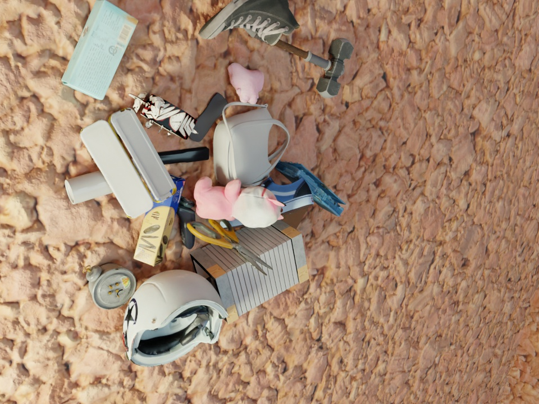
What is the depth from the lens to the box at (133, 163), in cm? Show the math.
Opposite edges: (100, 120), (150, 208)
Actual span across the line of sight ≈ 20.8 cm
Span in pixels = √((150 - 100)² + (208 - 120)²) = 101 px
Focal length ≈ 520 px
Distance from the camera = focal length × actual span / span in pixels = 520 × 20.8 / 101 = 107.1 cm
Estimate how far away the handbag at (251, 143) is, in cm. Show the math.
Opposite edges: (249, 104), (249, 186)
Actual span across the line of sight ≈ 19.8 cm
Span in pixels = 186 - 104 = 82 px
Distance from the camera = focal length × actual span / span in pixels = 520 × 19.8 / 82 = 125.6 cm
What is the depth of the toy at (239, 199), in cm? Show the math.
Opposite edges: (193, 193), (281, 211)
Actual span across the line of sight ≈ 20.7 cm
Span in pixels = √((281 - 193)² + (211 - 193)²) = 90 px
Distance from the camera = focal length × actual span / span in pixels = 520 × 20.7 / 90 = 119.6 cm
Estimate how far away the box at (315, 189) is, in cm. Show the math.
Opposite edges: (280, 161), (341, 213)
Actual span across the line of sight ≈ 21.8 cm
Span in pixels = √((341 - 280)² + (213 - 161)²) = 80 px
Distance from the camera = focal length × actual span / span in pixels = 520 × 21.8 / 80 = 141.7 cm
